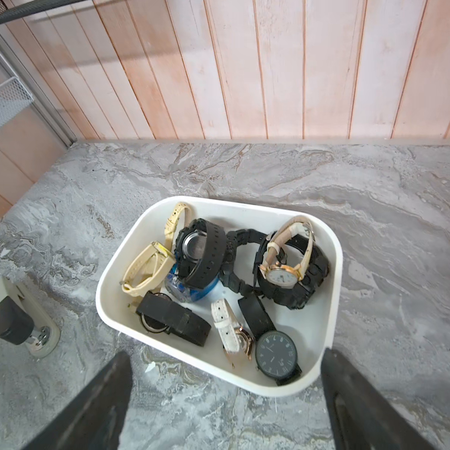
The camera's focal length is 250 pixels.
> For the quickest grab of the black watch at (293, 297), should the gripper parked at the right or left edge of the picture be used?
right
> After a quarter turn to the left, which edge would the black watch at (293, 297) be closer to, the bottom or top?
top
